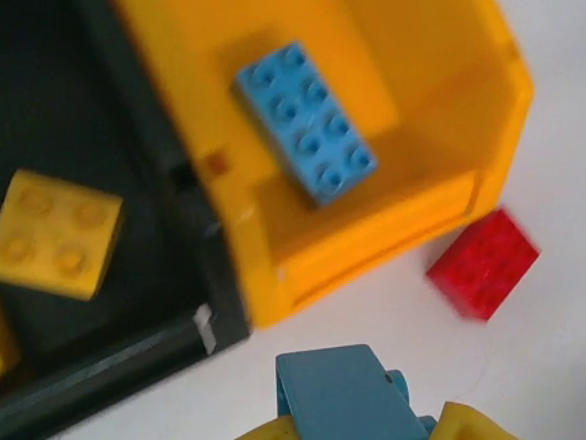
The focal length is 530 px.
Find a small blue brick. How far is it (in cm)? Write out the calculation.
Position in the image: (320, 143)
Endpoints: (263, 58), (349, 188)
Apparent size = sqrt((349 - 263)^2 + (188 - 58)^2) = 156 px
Real size: about 6.2 cm
Depth = focal length * real size / apparent size = 530 * 6.2 / 156 = 21.1 cm
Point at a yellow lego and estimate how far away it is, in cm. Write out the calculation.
Position in the image: (56, 228)
Endpoints: (38, 288), (68, 182)
Apparent size = sqrt((68 - 38)^2 + (288 - 182)^2) = 110 px
Real size: about 3.5 cm
Depth = focal length * real size / apparent size = 530 * 3.5 / 110 = 16.9 cm
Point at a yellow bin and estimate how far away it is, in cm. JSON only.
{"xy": [389, 4], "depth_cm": 22.7}
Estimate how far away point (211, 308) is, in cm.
17.5
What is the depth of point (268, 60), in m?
0.213
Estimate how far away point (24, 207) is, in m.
0.163
